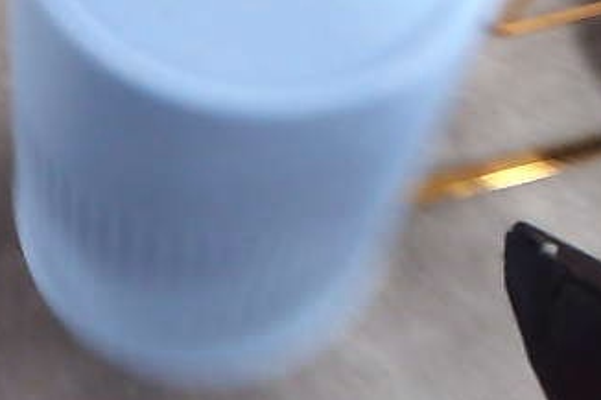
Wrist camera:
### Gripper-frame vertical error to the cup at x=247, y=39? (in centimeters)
Nudge it 4.4 cm up.

